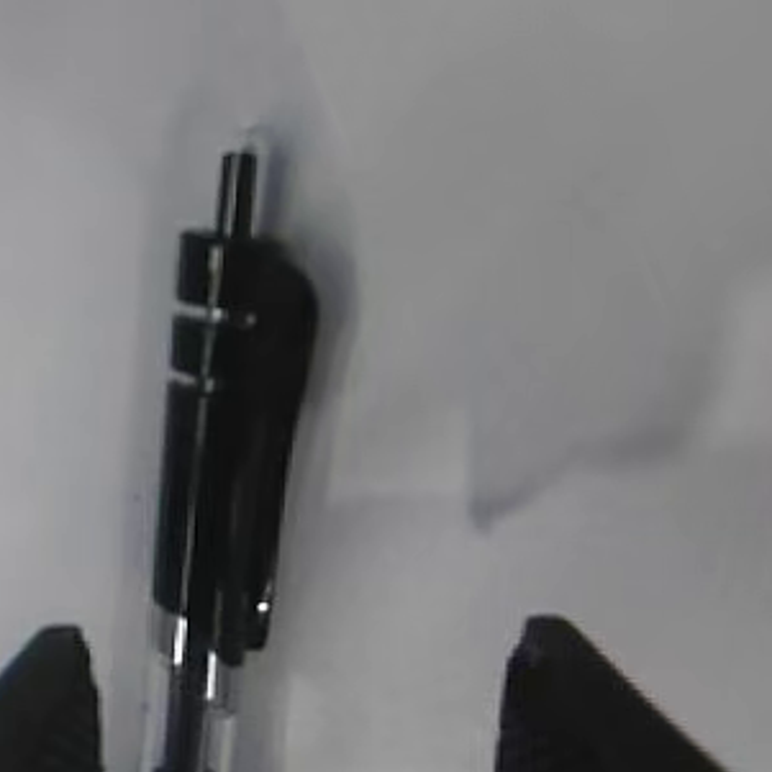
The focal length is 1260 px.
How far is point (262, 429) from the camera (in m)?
0.137
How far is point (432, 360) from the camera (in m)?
0.144
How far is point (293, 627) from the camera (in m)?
0.150
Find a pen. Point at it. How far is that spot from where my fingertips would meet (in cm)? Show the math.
Where the fingertips would meet: at (293, 657), depth: about 12.1 cm
Pen: at (211, 470), depth: about 13.6 cm
Ahead = object depth - fingertip depth = 13.6 - 12.1 = 1.5 cm
Right of the fingertips: about -0.9 cm
Down from the fingertips: about -1.7 cm
Distance = sqrt(ahead^2 + right^2 + down^2) = sqrt(1.5^2 + (-0.9)^2 + (-1.7)^2) = 2.4 cm
